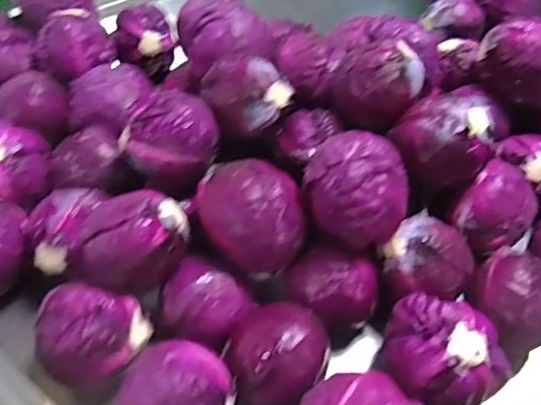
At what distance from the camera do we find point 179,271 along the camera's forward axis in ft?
1.77

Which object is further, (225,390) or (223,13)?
(223,13)

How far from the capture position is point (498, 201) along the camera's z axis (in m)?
0.59

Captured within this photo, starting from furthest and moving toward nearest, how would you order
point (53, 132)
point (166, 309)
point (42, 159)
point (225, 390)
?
point (53, 132), point (42, 159), point (166, 309), point (225, 390)

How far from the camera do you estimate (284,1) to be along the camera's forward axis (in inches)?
45.74

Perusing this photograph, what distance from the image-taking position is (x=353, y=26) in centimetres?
83.5

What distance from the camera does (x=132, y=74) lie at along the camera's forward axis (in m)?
0.73

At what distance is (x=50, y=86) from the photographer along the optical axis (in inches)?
28.63

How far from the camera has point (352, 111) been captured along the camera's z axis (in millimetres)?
606

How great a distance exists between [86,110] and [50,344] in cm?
33.3

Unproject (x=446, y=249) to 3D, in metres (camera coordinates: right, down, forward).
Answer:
(0.179, 0.048, 0.546)

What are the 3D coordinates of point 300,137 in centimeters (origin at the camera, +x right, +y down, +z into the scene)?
(3.4, -7.3, 61.0)

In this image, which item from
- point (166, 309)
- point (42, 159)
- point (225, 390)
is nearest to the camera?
point (225, 390)

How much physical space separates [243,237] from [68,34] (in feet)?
1.40

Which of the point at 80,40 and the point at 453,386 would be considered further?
the point at 80,40

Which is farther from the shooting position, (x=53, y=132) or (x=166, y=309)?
(x=53, y=132)

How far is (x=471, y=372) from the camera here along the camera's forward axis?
0.48 m

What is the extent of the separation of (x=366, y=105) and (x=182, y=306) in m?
0.29

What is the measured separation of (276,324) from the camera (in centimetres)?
50.3

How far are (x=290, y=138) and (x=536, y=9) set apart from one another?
56.6cm

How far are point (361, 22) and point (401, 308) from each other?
0.48m

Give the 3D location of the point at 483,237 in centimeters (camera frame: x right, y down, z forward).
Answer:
(23.3, 3.9, 58.9)

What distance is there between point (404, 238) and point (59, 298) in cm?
34.3
